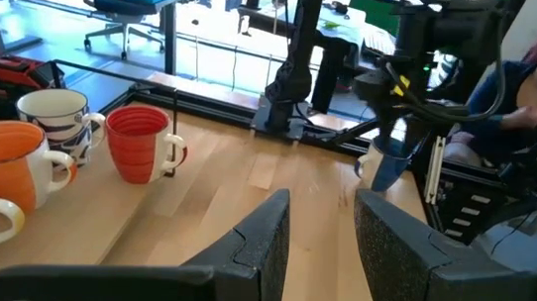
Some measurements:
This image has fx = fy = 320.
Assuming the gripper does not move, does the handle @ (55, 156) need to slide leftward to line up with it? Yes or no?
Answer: no
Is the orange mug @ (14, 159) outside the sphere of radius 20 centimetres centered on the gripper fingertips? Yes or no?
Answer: yes
